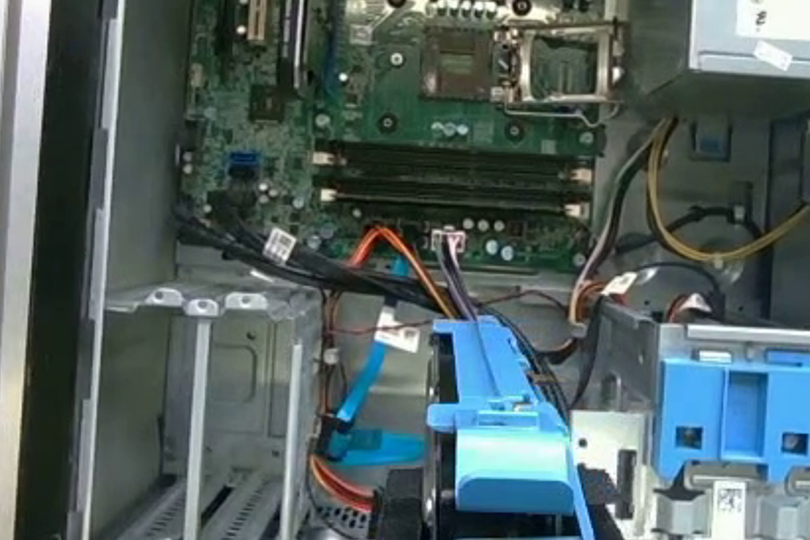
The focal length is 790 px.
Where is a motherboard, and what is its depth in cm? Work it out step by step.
Pixel: (410, 34)
Edges: (192, 39), (616, 77)
Span in the image = sqrt((616 - 192)^2 + (77 - 39)^2) = 426 px
Real span ≈ 24.8 cm
Depth = focal length * real span / span in the image = 790 * 24.8 / 426 = 46.0 cm
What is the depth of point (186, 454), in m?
0.466
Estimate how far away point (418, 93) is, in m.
0.463
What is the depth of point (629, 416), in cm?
31.7
